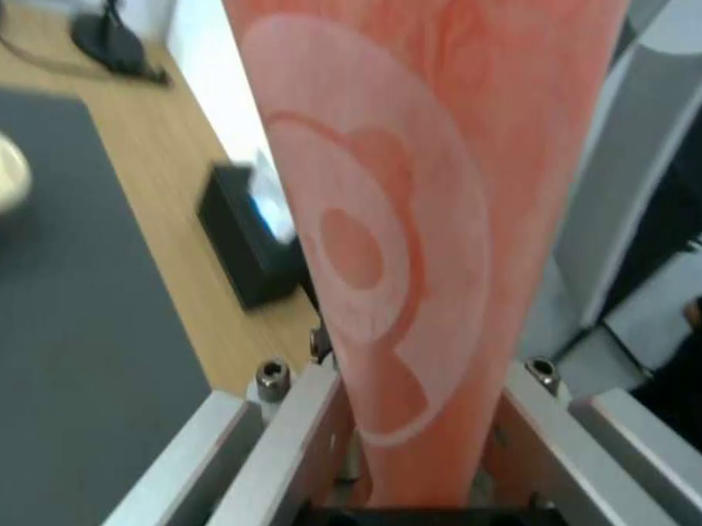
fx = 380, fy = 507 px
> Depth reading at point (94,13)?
around 77.3 centimetres
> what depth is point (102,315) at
around 49.7 centimetres
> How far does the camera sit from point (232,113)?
around 84.4 centimetres
